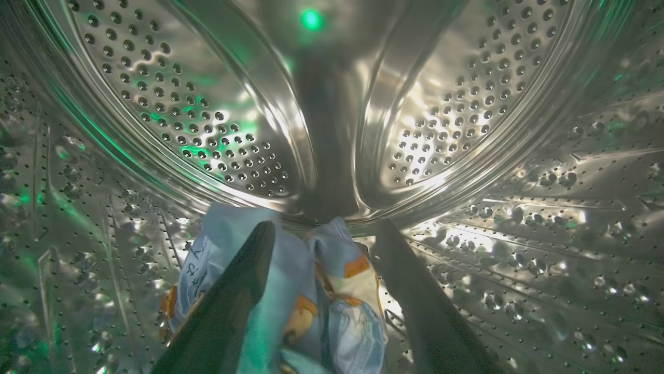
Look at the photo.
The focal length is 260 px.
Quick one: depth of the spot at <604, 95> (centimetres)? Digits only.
18.2
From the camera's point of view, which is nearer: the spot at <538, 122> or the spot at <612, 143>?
spot at <612, 143>
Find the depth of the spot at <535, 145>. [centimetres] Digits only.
23.3
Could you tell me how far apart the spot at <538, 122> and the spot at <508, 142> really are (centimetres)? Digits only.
3.0
